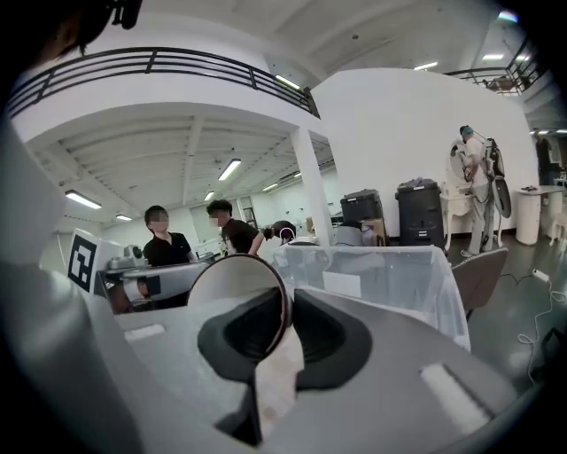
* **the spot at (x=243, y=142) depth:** 237.6 cm.
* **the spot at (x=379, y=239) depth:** 118.7 cm.
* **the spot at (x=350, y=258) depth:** 42.6 cm.
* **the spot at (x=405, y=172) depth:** 172.5 cm.
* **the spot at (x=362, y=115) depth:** 189.1 cm.
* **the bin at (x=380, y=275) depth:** 35.4 cm.
